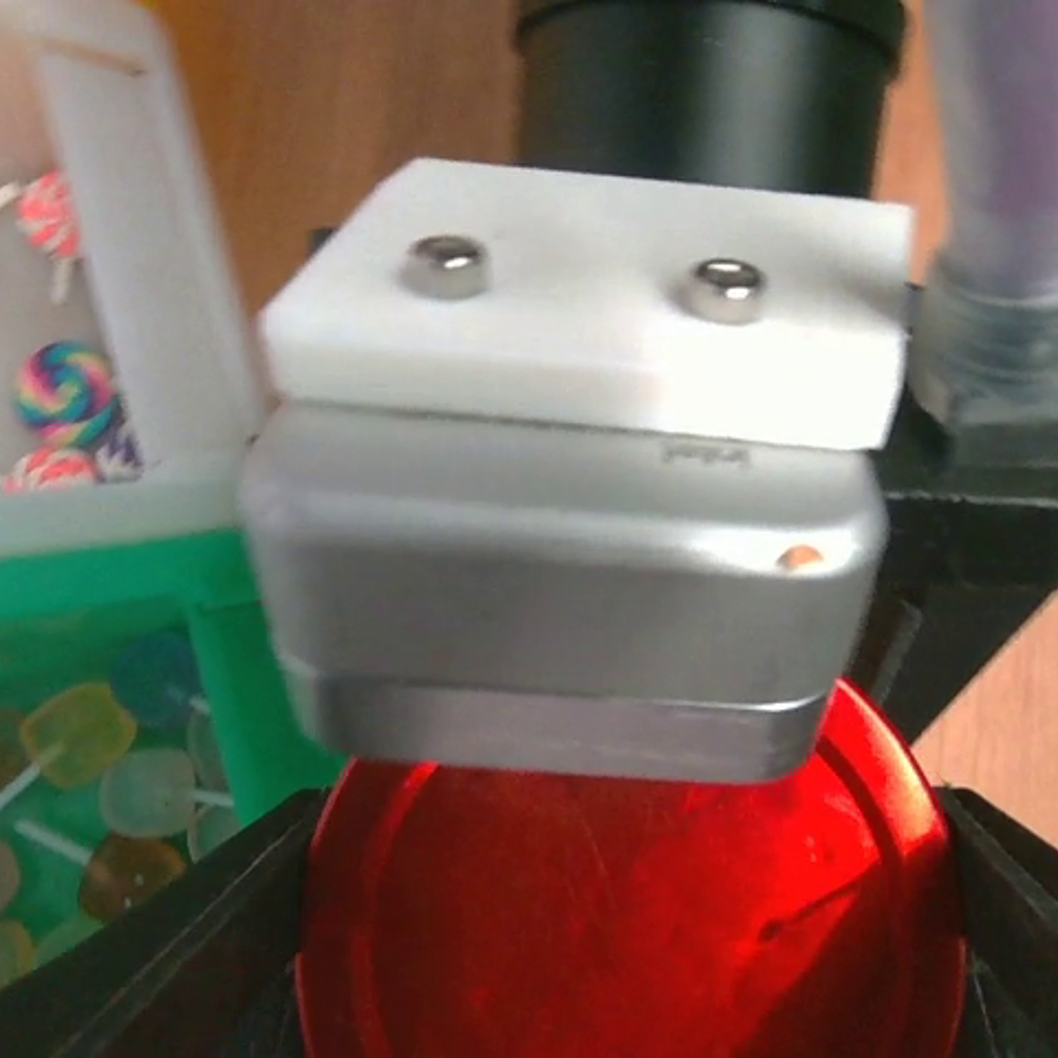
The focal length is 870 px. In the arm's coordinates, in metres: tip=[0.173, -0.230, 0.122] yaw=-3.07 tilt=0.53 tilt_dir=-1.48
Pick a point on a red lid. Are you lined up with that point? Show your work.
Red lid: pixel (499, 913)
Where the gripper would land: (637, 844)
Gap right in the picture ≈ -0.013 m
Gap up in the picture ≈ -0.003 m
Picture right, in the arm's axes = (cos(yaw), sin(yaw)) = (cos(-3.07), sin(-3.07)) = (-0.997, -0.072)
Picture up, in the arm's axes = (-sin(yaw), cos(yaw)) = (0.072, -0.997)
Move = gap right · picture right + gap up · picture up = -0.013 · (-0.997, -0.072) + (-0.003) · (0.072, -0.997) = (0.013, 0.004) m
Goal = tip + move = (0.173, -0.230) + (0.013, 0.004) = (0.186, -0.226) m
Length of the move = √(0.013² + 0.004²) = 0.014 m
Lined up (within 0.02 m)? 0.014 < 0.02, so yes
